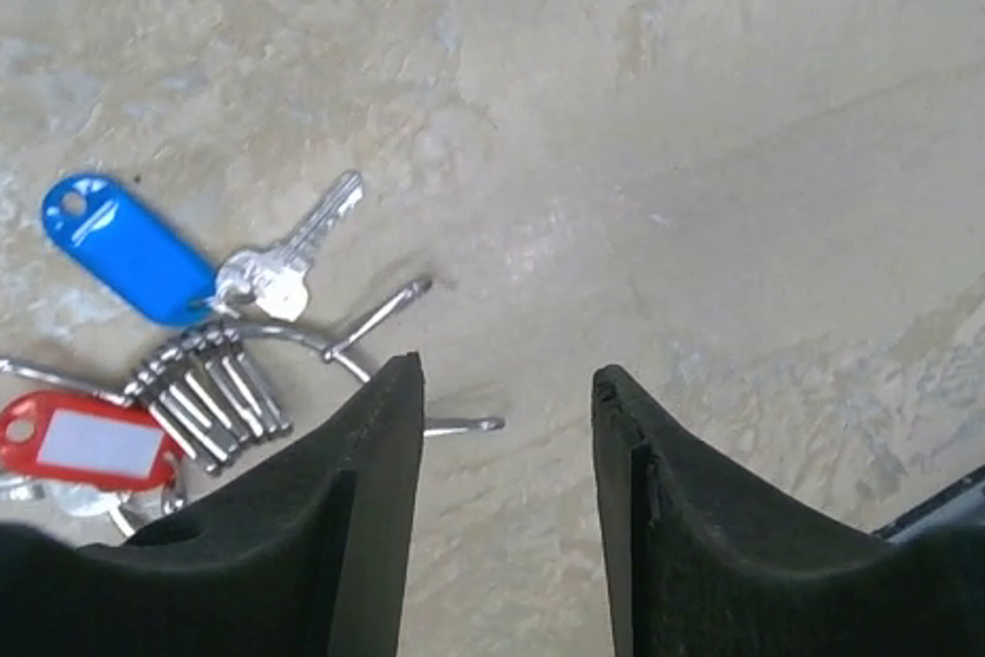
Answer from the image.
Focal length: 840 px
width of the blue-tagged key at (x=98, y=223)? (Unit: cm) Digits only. 2.2
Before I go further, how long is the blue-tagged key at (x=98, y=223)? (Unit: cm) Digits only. 4.9
